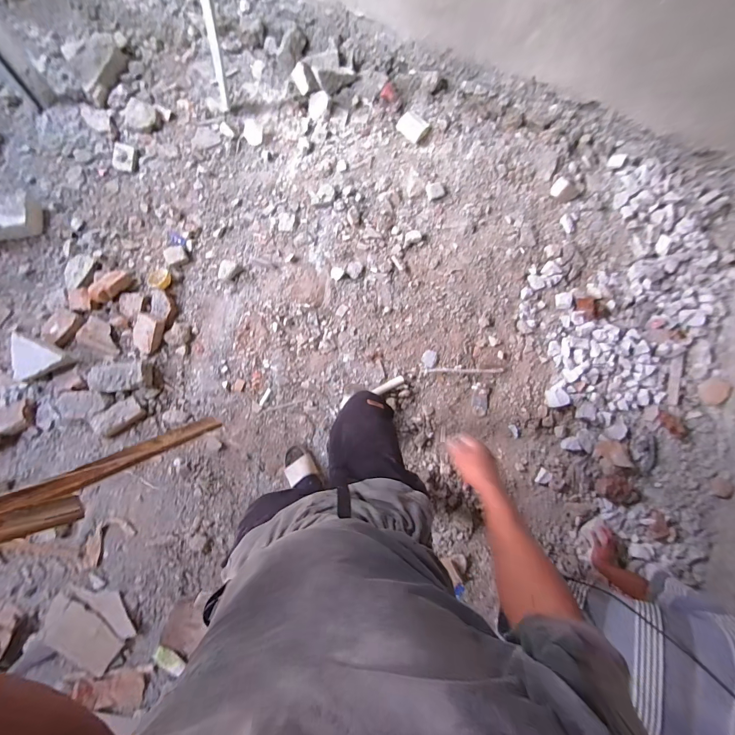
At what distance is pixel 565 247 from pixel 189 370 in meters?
1.723

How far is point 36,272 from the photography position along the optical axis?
1.241 metres

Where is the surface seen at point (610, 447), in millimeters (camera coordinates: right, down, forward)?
(1044, 343, 1410)

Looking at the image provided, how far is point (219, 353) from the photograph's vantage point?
128.3 cm

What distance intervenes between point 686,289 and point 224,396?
216.1 centimetres

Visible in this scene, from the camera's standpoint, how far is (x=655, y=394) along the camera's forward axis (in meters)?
1.467

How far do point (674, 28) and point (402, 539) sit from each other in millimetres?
2072

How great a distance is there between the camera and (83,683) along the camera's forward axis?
1.063 metres

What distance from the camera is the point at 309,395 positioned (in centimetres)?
130.7

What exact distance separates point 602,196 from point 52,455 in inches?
100.84

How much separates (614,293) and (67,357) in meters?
2.264

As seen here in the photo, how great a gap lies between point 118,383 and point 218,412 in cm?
34.7

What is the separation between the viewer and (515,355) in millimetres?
1456

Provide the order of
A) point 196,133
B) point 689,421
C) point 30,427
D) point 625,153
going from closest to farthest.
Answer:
point 30,427 → point 196,133 → point 689,421 → point 625,153

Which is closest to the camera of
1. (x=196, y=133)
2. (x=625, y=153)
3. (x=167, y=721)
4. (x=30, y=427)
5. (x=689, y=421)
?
(x=167, y=721)

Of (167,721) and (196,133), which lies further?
(196,133)

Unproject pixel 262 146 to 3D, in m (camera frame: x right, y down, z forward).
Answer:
(-0.448, -0.942, 1.398)

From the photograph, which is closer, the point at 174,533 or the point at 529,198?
the point at 174,533

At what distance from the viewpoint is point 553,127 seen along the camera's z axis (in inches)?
63.40

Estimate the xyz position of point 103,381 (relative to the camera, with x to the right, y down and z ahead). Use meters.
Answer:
(-0.933, 0.051, 1.161)

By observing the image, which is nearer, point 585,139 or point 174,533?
point 174,533

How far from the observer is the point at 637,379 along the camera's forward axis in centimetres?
147.1

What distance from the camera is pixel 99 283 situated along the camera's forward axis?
4.016 ft
